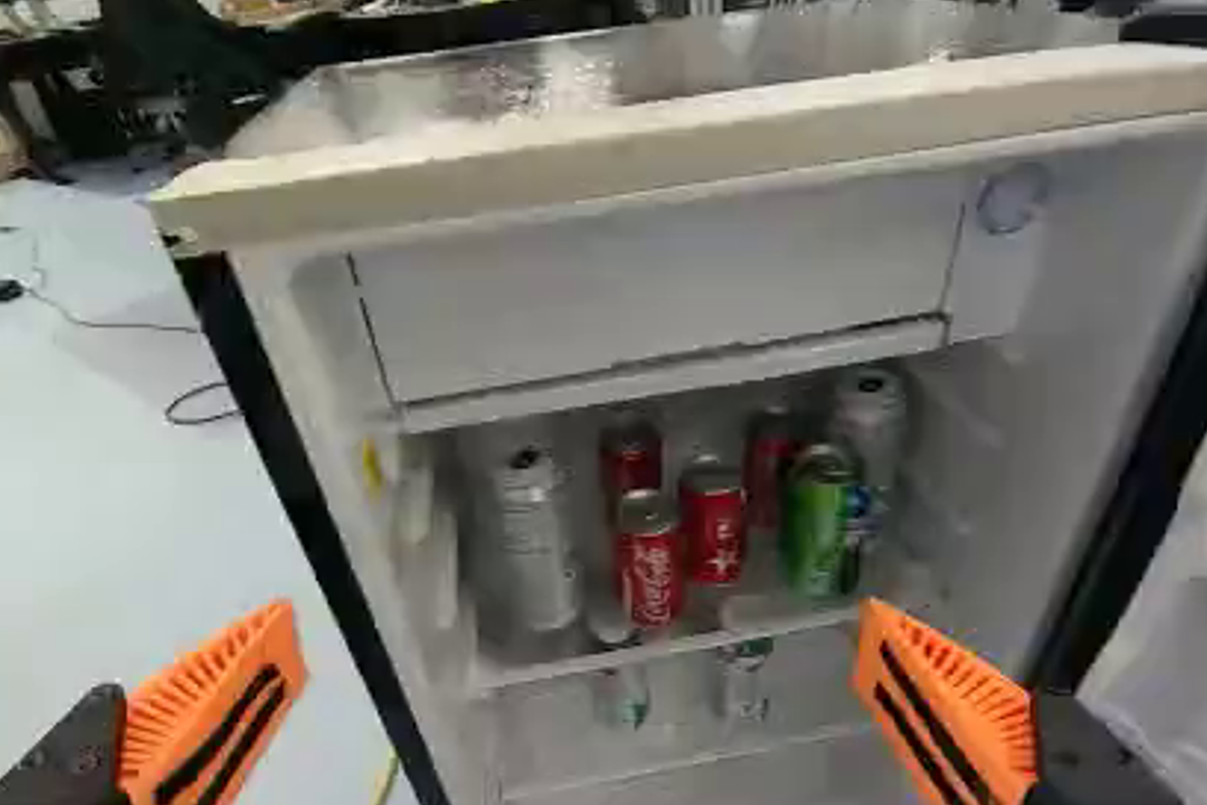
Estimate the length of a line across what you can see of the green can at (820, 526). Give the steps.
Physical size ≈ 12.5 cm
Edge pixels: (820, 443), (820, 597)
Size in pixels = 597 − 443 = 154 px
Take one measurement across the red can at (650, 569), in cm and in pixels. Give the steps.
Physical size ≈ 11.1 cm
Edge pixels: (650, 490), (650, 626)
Size in pixels = 626 − 490 = 136 px
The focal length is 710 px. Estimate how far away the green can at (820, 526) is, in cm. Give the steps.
Distance from the camera = focal length × physical size / size in pixels = 710 × 12.5 / 154 = 57.6 cm
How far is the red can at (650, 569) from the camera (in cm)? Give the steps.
Distance from the camera = focal length × physical size / size in pixels = 710 × 11.1 / 136 = 57.9 cm
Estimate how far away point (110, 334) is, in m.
2.312
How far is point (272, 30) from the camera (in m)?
1.713
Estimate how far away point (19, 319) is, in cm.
251.5
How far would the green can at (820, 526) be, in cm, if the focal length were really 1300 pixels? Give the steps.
Distance from the camera = focal length × physical size / size in pixels = 1300 × 12.5 / 154 = 105.5 cm
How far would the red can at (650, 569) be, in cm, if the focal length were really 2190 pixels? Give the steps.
Distance from the camera = focal length × physical size / size in pixels = 2190 × 11.1 / 136 = 178.7 cm
